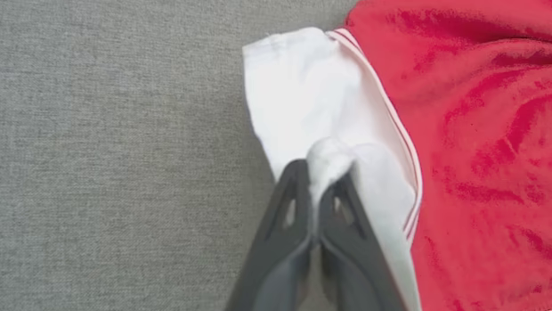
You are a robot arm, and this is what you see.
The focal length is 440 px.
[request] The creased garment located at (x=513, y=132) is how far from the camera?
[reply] Estimated at 28.0 cm.
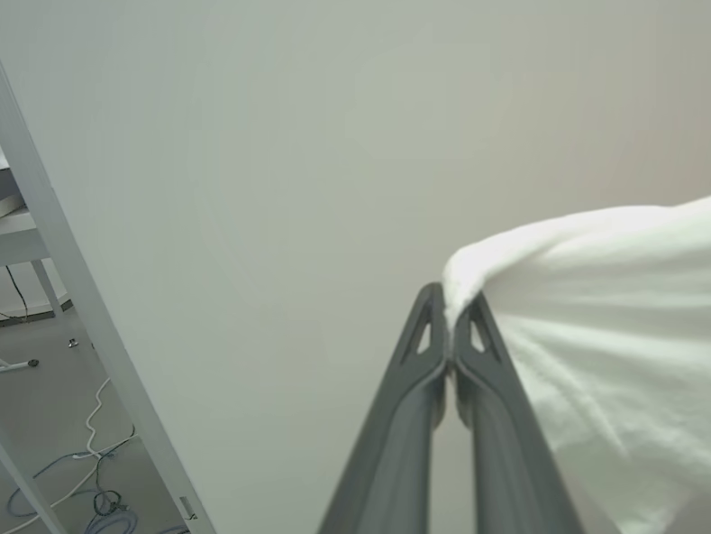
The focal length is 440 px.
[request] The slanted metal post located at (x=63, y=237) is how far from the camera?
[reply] Estimated at 38.1 cm.
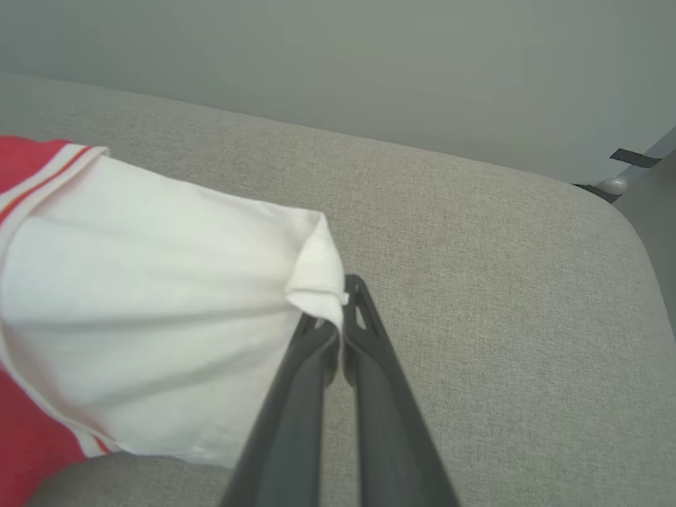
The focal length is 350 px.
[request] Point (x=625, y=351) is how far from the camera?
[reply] Estimated at 27.3 cm.
